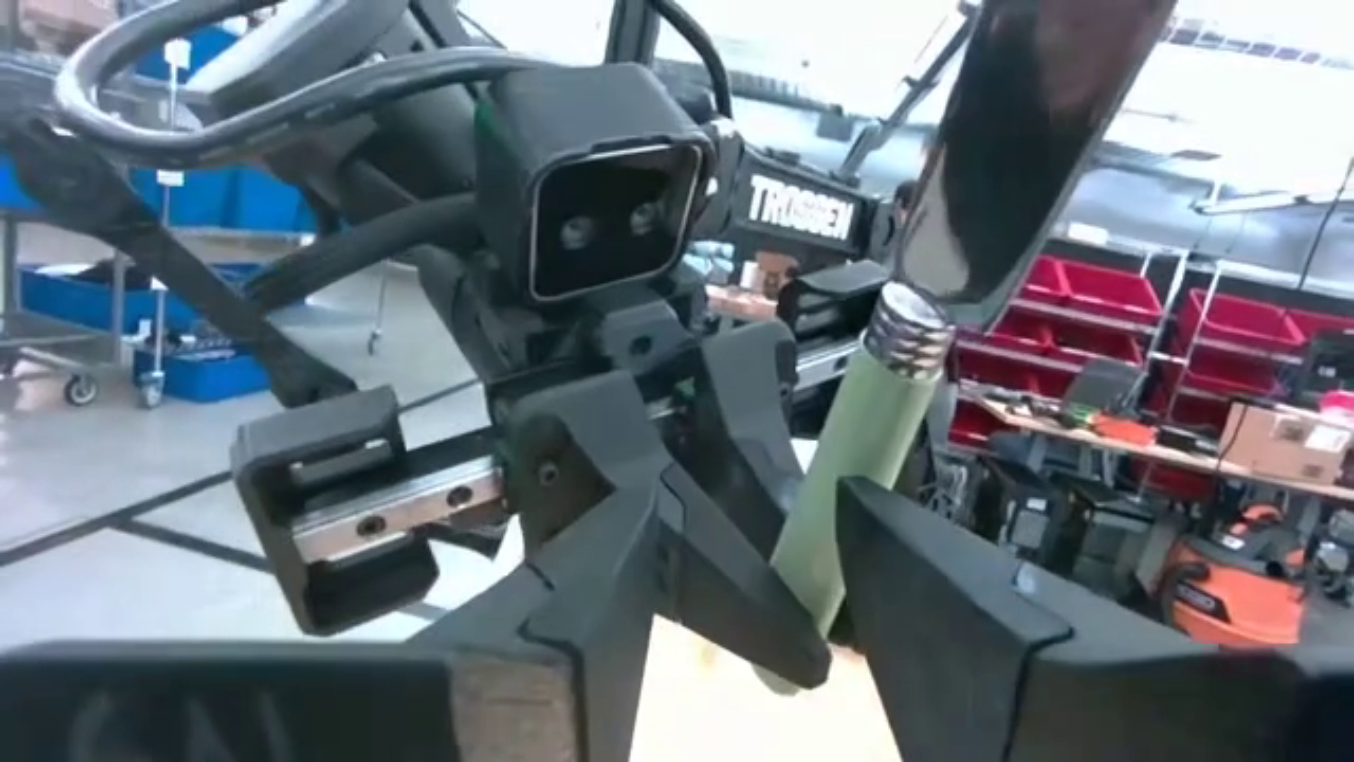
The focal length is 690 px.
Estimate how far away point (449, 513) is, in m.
0.16
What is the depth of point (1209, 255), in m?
3.99
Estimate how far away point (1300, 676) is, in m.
0.04
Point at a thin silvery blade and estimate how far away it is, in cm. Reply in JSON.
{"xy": [1018, 98], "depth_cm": 7.5}
